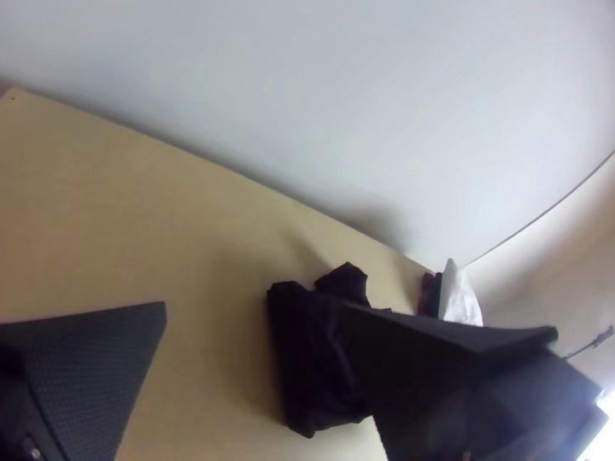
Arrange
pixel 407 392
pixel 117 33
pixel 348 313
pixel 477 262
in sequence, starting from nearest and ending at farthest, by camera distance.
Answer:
pixel 407 392
pixel 348 313
pixel 117 33
pixel 477 262

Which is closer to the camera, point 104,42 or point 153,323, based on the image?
point 153,323

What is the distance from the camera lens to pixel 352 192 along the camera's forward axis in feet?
2.473

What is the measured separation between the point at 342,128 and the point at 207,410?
1.818ft

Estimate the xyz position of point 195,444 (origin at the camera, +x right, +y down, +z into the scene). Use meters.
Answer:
(-0.108, 0.230, 0.237)

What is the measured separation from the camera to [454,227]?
36.42 inches

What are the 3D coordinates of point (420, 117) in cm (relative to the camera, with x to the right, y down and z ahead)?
(25.5, -24.2, 57.8)

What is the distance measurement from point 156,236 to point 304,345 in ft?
0.778

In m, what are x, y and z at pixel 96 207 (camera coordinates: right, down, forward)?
(-0.262, -0.030, 0.300)

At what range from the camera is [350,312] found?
0.101 metres

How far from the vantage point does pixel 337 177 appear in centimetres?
70.7

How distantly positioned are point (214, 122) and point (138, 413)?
52.1 cm

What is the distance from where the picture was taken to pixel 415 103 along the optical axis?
0.551 meters

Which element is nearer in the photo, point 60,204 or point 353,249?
point 60,204

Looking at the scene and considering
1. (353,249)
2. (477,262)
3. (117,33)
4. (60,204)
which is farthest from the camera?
(477,262)

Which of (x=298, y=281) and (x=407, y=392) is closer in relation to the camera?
(x=407, y=392)

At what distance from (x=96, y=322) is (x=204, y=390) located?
281mm

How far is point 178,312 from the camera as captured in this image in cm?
31.0

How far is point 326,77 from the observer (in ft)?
1.624

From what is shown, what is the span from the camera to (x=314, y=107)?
21.42 inches

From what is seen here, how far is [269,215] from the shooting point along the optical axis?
50.9 cm

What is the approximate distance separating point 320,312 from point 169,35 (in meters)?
0.500

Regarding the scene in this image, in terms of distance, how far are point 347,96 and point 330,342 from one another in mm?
440
